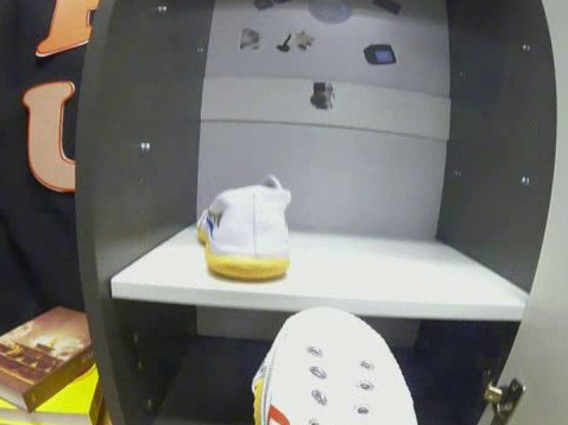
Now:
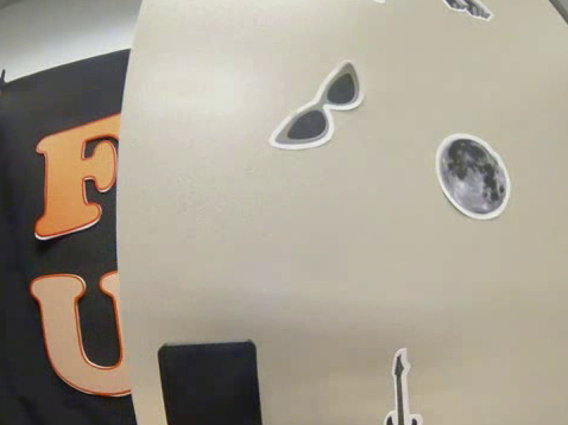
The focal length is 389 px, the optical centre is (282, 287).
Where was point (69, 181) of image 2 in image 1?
[75, 12]
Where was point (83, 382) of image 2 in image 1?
[57, 180]
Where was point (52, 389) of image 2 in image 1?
[26, 195]
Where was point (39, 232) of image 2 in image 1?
[40, 50]
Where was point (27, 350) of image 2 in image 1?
[8, 160]
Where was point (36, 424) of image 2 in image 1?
[5, 233]
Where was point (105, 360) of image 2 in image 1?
[72, 155]
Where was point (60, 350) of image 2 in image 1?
[40, 150]
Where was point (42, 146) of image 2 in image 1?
out of view
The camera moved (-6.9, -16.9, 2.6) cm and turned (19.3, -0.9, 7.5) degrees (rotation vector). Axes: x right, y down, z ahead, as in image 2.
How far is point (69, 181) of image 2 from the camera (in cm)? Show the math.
Same point in image 1: (75, 12)
Lens distortion: too large to triangulate
Estimated depth ≈ 75.3 cm
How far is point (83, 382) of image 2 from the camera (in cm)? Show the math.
Same point in image 1: (57, 180)
Lens distortion: too large to triangulate
Estimated depth ≈ 72.3 cm
